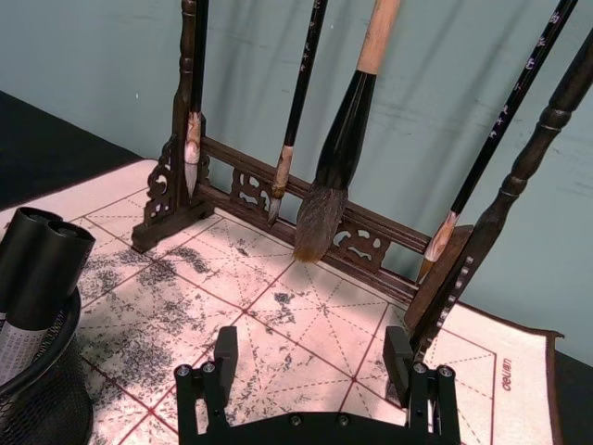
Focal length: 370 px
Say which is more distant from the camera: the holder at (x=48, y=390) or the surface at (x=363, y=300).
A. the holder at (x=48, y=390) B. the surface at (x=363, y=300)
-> B
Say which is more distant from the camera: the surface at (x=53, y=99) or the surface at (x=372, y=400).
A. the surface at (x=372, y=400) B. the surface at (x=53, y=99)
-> B
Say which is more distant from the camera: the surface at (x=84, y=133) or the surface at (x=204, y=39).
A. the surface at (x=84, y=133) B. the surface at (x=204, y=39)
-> A
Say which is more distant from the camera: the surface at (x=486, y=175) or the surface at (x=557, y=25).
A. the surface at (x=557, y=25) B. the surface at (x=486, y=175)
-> B
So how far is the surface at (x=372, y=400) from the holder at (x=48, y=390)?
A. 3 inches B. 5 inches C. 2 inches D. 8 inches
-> D
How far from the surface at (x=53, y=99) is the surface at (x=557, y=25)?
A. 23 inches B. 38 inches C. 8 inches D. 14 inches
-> A
